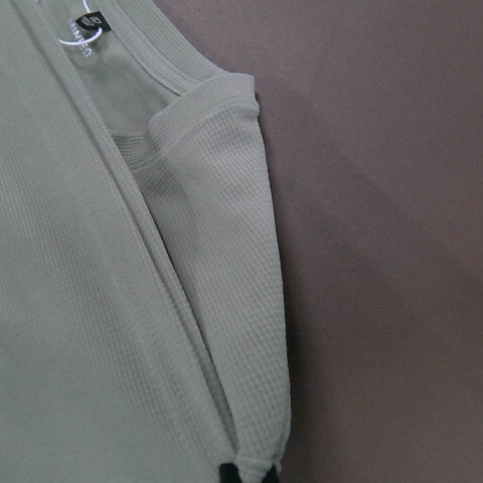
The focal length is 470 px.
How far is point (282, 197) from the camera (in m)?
0.225
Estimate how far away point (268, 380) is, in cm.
17.1
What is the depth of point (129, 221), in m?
0.222
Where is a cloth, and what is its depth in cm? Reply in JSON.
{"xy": [125, 326], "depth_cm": 21.1}
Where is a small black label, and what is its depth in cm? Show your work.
Pixel: (92, 20)
Edges: (75, 21), (106, 21)
Span in pixels = 106 - 75 = 31 px
Physical span ≈ 1.8 cm
Distance from the camera = focal length * physical span / span in pixels = 470 * 1.8 / 31 = 27.3 cm
